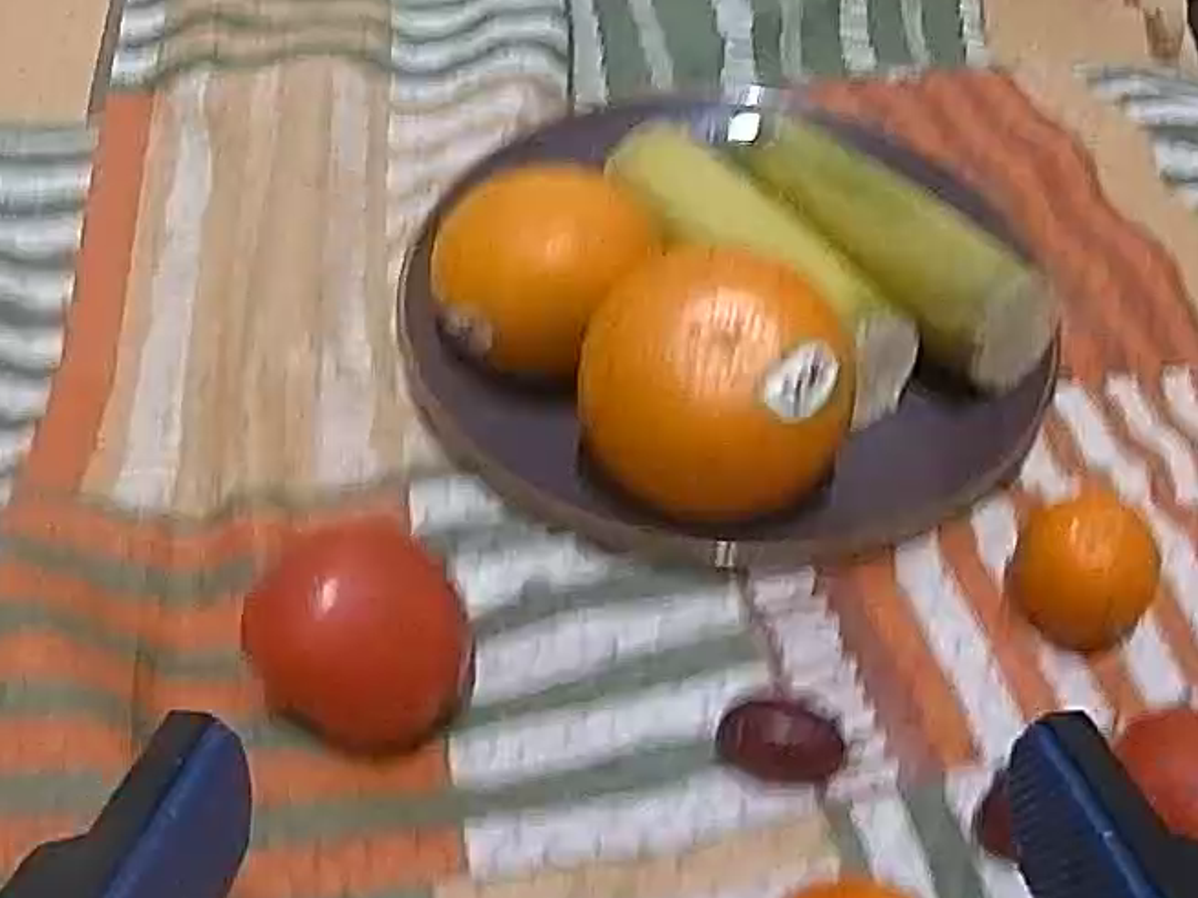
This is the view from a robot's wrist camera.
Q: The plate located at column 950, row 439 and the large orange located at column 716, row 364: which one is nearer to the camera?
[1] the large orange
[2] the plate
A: 1
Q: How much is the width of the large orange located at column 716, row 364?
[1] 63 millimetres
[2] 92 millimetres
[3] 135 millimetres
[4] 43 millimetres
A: 1
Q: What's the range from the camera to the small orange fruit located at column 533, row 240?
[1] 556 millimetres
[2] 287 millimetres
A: 2
